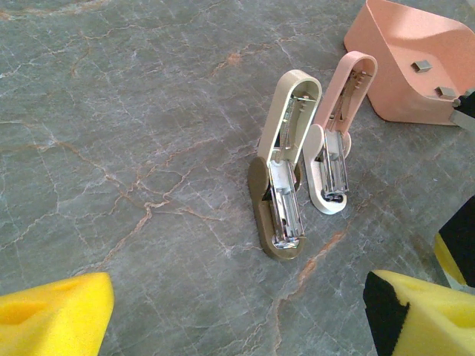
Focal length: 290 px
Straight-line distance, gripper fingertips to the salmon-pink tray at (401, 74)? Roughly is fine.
The gap is 25 centimeters.
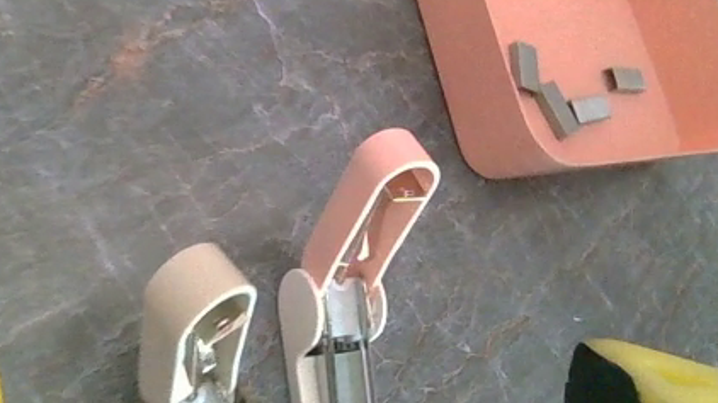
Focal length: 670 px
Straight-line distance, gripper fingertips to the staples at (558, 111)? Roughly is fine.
The gap is 27 centimeters.
